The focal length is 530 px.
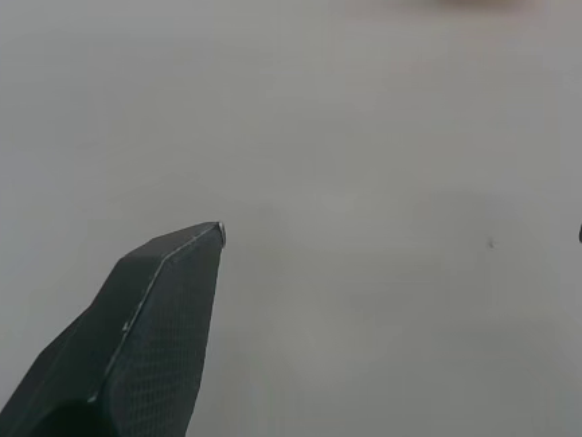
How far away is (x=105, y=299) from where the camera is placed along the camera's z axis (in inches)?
2.75

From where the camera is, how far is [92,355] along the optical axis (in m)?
0.06

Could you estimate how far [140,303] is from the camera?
0.224ft

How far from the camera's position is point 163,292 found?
74mm

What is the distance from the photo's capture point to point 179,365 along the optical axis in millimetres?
77

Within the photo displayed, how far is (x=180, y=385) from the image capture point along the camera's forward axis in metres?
0.08

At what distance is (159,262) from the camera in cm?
7.5

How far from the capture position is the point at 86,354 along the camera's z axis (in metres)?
0.06

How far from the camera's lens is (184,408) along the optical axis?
0.261 feet
